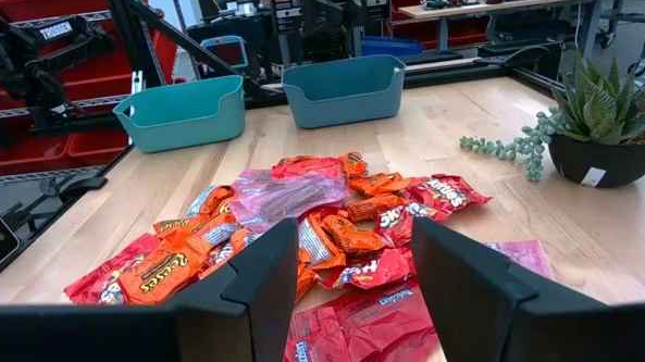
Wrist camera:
Q: which way does the small green potted plant need to move to get to the candy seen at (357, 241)? left or right?
A: left
Q: What is the camera-frame offset (left/right, up/down, forward/back) of the small green potted plant seen at (603, 132) relative to the pink wrapper seen at (272, 199)?
A: 0.304 metres to the right, then 0.065 metres up, then 0.053 metres back
Q: To get to the orange wrapper seen at (363, 209) in this view, which way must the small green potted plant slide, left or right?
A: left
Q: In screen terms, is the orange wrapper seen at (363, 209) up or down from the small green potted plant?
A: down
Q: quick one: in the image, would the candy go down or up to get to the small green potted plant?
A: up
